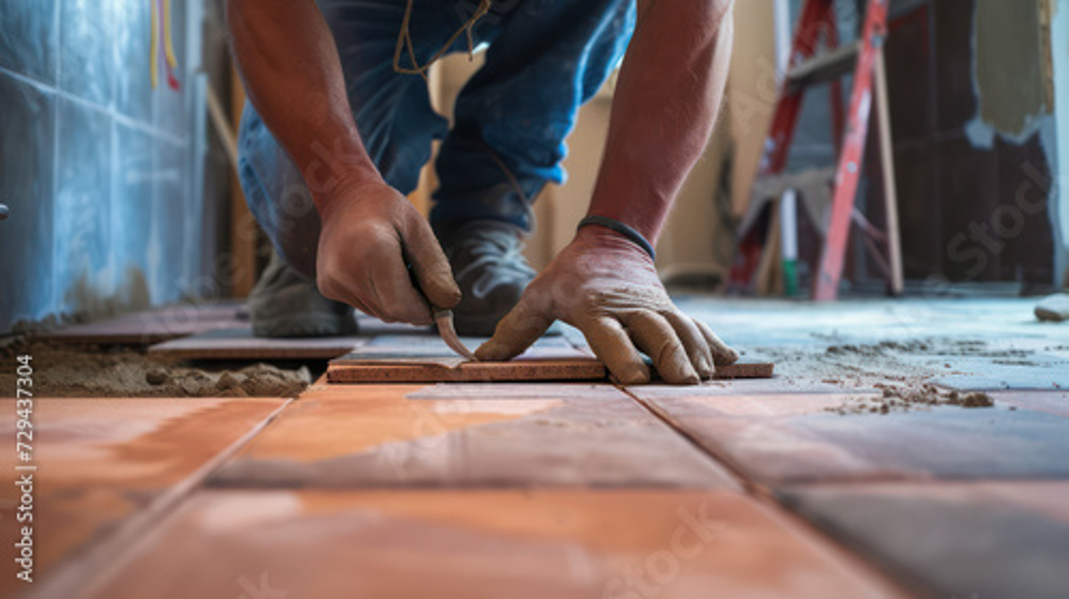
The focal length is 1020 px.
Input: How broad is the work boot at (x=486, y=272)?
Output: Side to side, the width of the work boot at (x=486, y=272) is about 89 mm.
Input: Estimate the wristband's real width, not how big it looks in the image.
Output: The real width of the wristband is roughly 8 mm.
Input: Which is farther away in this picture, the wristband or the work boot at (x=486, y=272)?
Output: Of the two, the wristband and the work boot at (x=486, y=272), the farther is the work boot.
